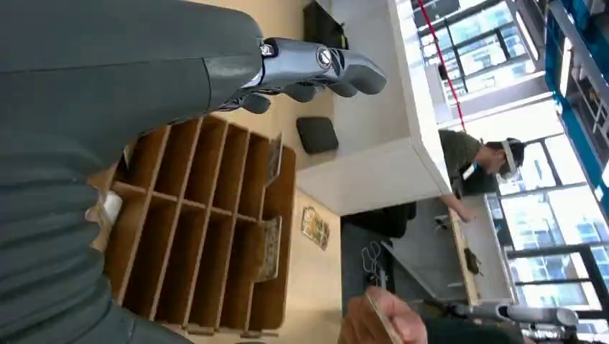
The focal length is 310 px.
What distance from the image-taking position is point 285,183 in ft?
1.131

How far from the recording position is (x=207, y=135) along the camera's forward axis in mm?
327

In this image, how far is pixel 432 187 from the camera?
53.4 cm

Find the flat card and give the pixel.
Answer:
(315, 226)

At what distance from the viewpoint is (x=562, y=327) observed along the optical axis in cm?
121.5

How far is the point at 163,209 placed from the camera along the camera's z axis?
0.275 metres

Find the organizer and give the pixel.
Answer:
[209,229]
